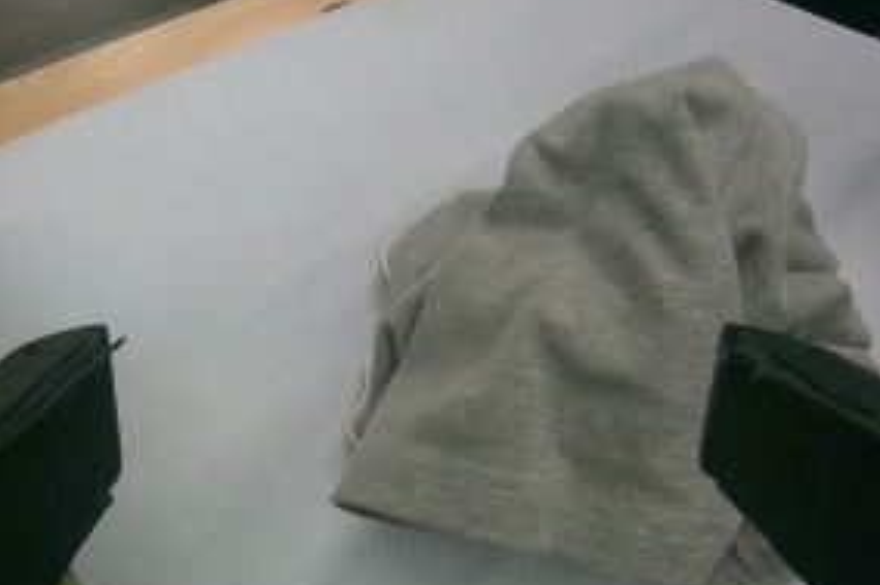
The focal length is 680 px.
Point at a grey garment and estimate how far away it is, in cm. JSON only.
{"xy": [568, 277], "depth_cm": 19.9}
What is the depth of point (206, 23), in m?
0.521
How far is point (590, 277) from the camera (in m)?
0.197
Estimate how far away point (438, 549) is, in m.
0.250
